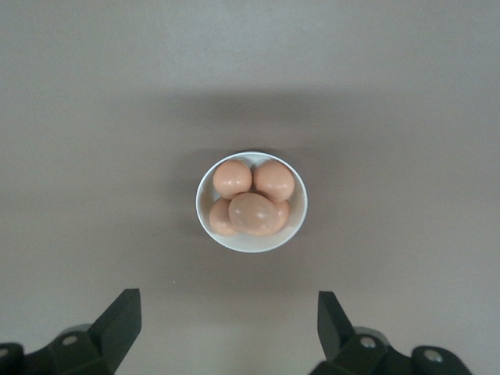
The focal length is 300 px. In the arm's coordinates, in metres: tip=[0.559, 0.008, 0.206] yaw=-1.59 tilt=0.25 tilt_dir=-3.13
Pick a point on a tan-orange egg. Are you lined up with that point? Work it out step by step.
Tan-orange egg: at (254, 216)
Where the gripper would land: (238, 194)
Offset right in the picture: about 0.016 m
Offset up in the picture: about -0.020 m
Picture right, in the arm's axes = (cos(yaw), sin(yaw)) = (cos(-1.59), sin(-1.59)) = (-0.019, -1.000)
Picture up, in the arm's axes = (-sin(yaw), cos(yaw)) = (1.000, -0.019)
Move = offset right * picture right + offset up * picture up = 0.016 * (-0.019, -1.000) + (-0.020) * (1.000, -0.019) = (-0.020, -0.016) m
New position = tip + move = (0.559, 0.008) + (-0.020, -0.016) = (0.539, -0.008) m
Length of the move = sqrt((-0.020)^2 + (-0.016)^2) = 0.026 m
Lined up (within 0.02 m)? 0.026 >= 0.02, so no
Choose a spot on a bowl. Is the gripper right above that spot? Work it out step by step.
Bowl: at (244, 242)
Where the gripper would land: (238, 194)
Offset right in the picture: about 0.005 m
Offset up in the picture: about -0.068 m
Picture right, in the arm's axes = (cos(yaw), sin(yaw)) = (cos(-1.59), sin(-1.59)) = (-0.019, -1.000)
Picture up, in the arm's axes = (-sin(yaw), cos(yaw)) = (1.000, -0.019)
Move = offset right * picture right + offset up * picture up = 0.005 * (-0.019, -1.000) + (-0.068) * (1.000, -0.019) = (-0.068, -0.004) m
New position = tip + move = (0.559, 0.008) + (-0.068, -0.004) = (0.491, 0.004) m
Length of the move = sqrt((-0.068)^2 + (-0.004)^2) = 0.068 m
Lined up (within 0.02 m)? 0.068 >= 0.02, so no
